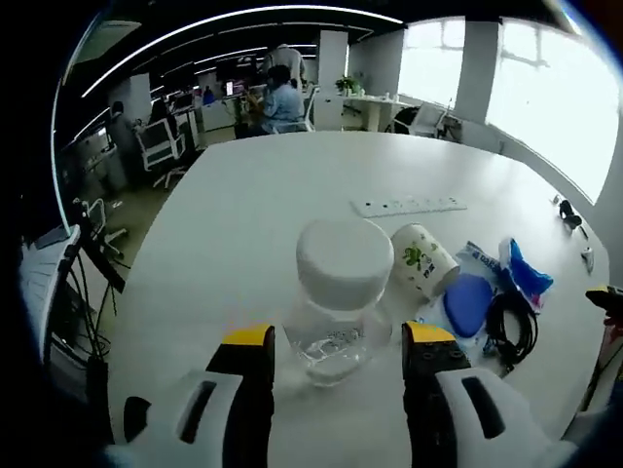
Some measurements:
Planning a pinch grasp: is the white cap narrower than the 5 cm finger gap? (Y/N)
Answer: Y.
Give the depth of the white power strip relative to the camera. Answer in cm.
Answer: Approximately 38.3 cm.
What's the depth of the white cap in this frame in cm?
Answer: 6.0 cm, roughly.
